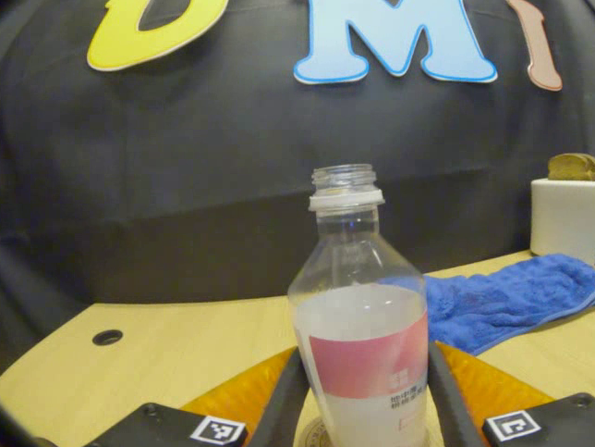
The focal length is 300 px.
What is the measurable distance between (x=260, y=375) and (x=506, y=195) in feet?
1.755

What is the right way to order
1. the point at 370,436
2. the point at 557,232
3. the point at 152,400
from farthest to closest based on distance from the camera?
the point at 557,232, the point at 152,400, the point at 370,436

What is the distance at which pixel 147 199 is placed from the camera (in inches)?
18.65

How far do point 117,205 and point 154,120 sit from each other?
0.604 feet

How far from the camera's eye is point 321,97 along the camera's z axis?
0.433 metres

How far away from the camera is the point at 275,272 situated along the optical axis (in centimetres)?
49.2

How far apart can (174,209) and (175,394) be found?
12.94 inches

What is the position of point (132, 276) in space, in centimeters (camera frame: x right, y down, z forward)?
(-32.7, 11.5, 50.4)

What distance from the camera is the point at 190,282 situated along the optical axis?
19.74 inches

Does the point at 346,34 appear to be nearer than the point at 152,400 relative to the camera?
No

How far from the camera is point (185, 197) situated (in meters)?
0.470

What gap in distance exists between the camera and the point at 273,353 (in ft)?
1.082

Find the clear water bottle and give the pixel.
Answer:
(364, 341)

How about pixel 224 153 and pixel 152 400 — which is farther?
pixel 224 153

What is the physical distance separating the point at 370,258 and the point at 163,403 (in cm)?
29.6

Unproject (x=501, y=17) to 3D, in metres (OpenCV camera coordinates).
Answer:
(0.409, -0.521, 0.371)

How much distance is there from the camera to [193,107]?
1.460 ft

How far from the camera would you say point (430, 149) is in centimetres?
43.8
